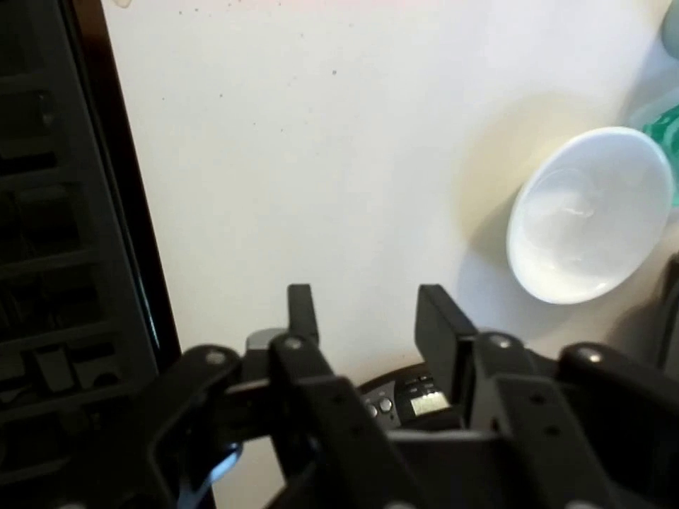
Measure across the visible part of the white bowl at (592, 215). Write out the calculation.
True span: about 13.5 cm
Opposite edges: (524, 290), (655, 141)
Apparent span = sqrt((655 - 524)^2 + (290 - 141)^2) = 198 px
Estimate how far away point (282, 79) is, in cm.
33.1
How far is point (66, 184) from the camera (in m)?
0.304
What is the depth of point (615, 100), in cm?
38.4
